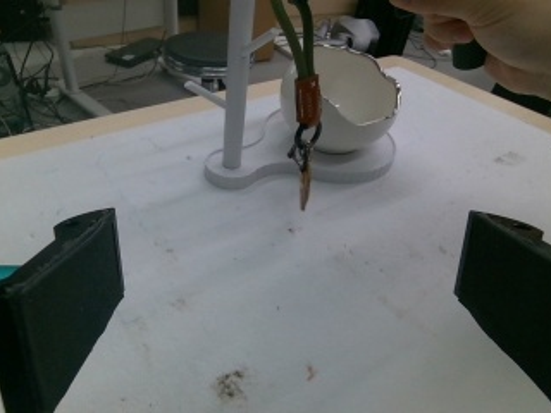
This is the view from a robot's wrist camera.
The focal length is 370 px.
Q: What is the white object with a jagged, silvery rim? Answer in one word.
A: Bowl
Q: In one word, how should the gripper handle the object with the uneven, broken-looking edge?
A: Gently
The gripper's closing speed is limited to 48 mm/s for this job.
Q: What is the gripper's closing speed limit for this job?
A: The closing speed limit is 48 mm/s.
Q: Is the camera closer to pixel (111,188) than to pixel (173,312)? Yes or no?
A: No.
Q: Quick one: depth of the white upright post at (236,81)? A rough figure will do.
A: 0.34 meters.
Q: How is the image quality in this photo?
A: The photo is somewhat soft and grainy, with dull indoor lighting.
Q: distance between the white upright post at (236,81) and pixel (111,188)? A rough figure will do.
A: 0.17 meters.
